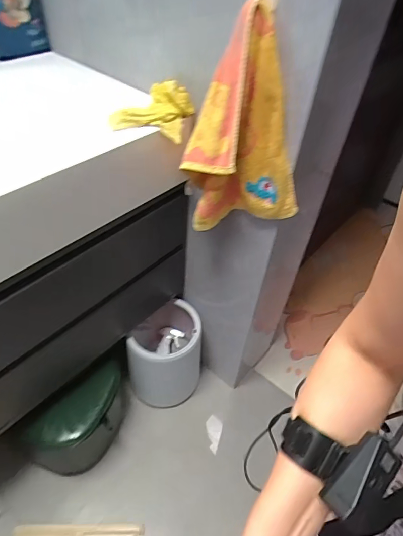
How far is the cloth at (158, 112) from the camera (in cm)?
72.5
